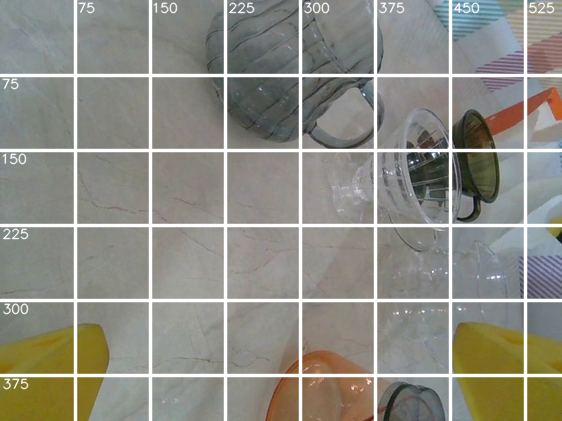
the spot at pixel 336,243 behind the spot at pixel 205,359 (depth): 101 millimetres
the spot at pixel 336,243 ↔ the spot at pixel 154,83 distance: 202 millimetres
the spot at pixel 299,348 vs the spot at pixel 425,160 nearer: The spot at pixel 299,348
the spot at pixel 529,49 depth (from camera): 605 millimetres
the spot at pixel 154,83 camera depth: 224 millimetres
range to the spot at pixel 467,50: 625 millimetres
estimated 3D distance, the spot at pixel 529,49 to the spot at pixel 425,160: 476 millimetres
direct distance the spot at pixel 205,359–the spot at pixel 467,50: 688 millimetres
